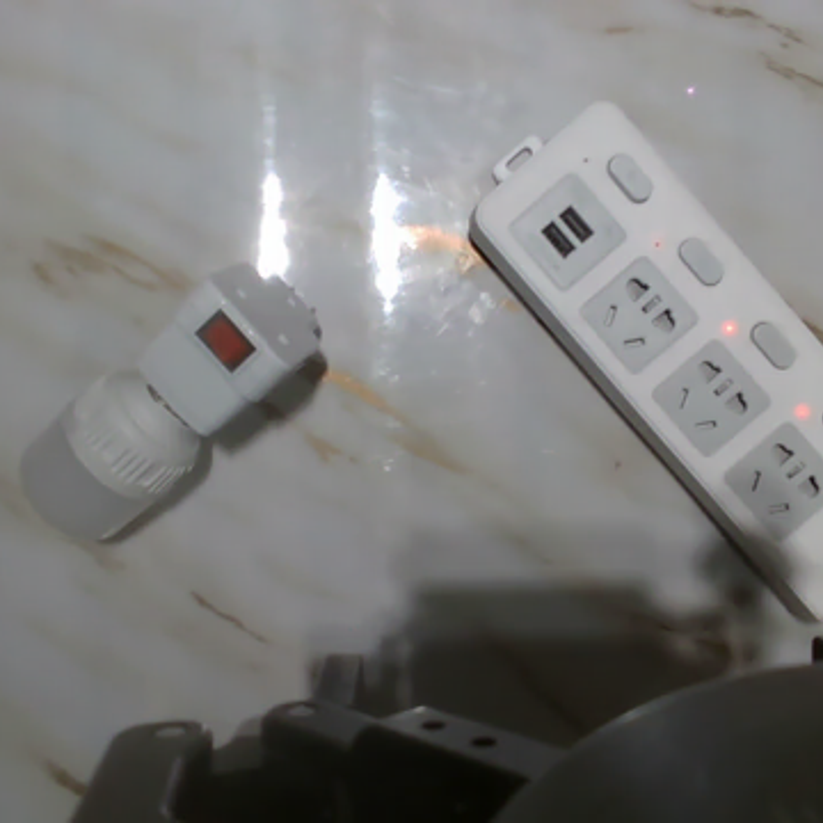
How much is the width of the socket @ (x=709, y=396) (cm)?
approx. 3.4 centimeters
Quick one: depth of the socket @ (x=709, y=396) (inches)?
approx. 15.5 inches
